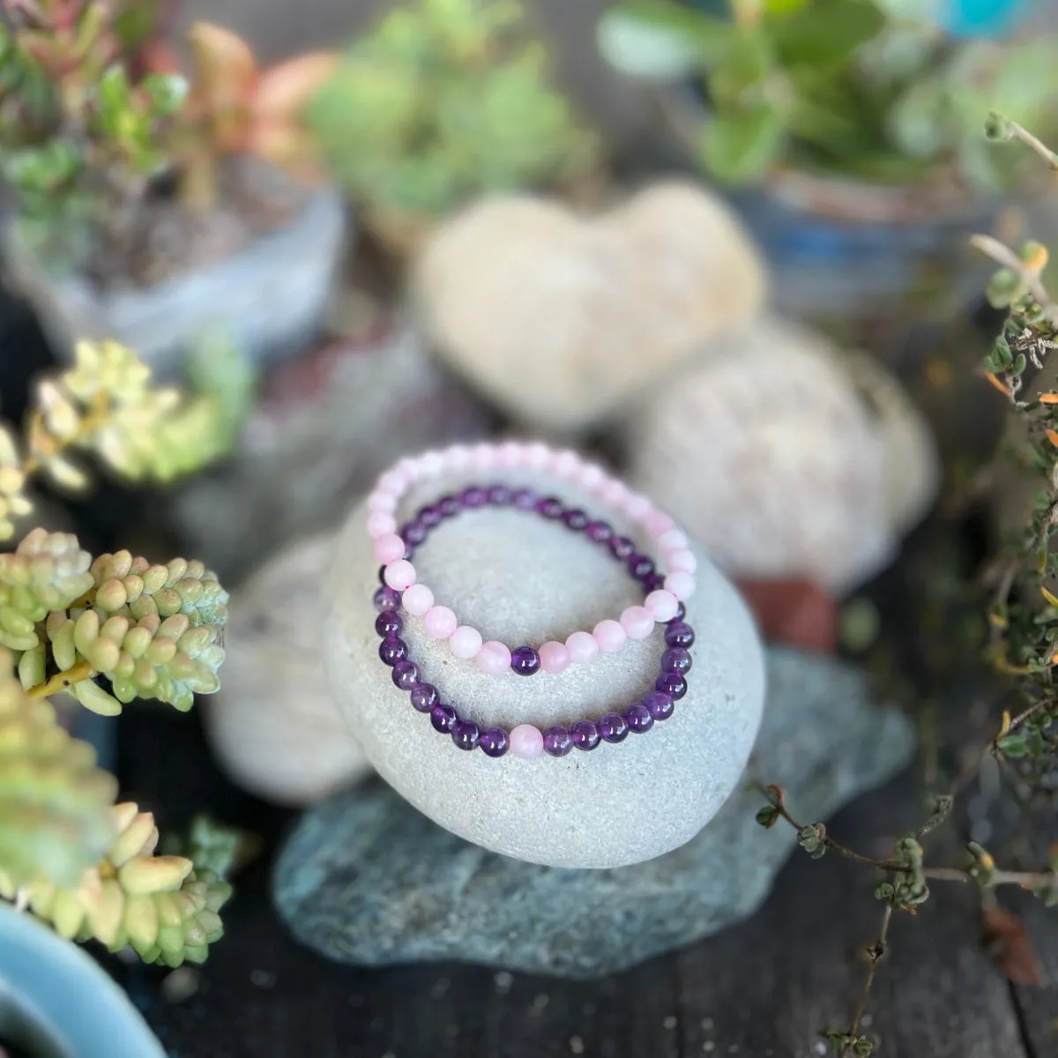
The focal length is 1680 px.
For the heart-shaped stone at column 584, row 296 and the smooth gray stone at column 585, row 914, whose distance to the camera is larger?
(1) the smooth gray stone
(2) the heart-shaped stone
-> (2)
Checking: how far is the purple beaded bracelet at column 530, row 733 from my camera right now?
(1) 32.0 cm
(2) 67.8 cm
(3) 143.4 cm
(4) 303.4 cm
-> (1)
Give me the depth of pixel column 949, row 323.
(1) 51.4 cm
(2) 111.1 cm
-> (1)
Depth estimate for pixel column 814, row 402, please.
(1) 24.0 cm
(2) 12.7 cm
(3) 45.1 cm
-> (3)
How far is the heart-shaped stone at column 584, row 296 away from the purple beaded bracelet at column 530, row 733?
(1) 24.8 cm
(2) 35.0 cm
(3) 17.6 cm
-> (3)
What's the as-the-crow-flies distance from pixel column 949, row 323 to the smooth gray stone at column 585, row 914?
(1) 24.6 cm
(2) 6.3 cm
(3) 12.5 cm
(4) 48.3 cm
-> (1)
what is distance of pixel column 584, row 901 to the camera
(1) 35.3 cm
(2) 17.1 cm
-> (1)
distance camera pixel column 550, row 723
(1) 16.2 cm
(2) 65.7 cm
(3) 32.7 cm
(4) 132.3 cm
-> (3)
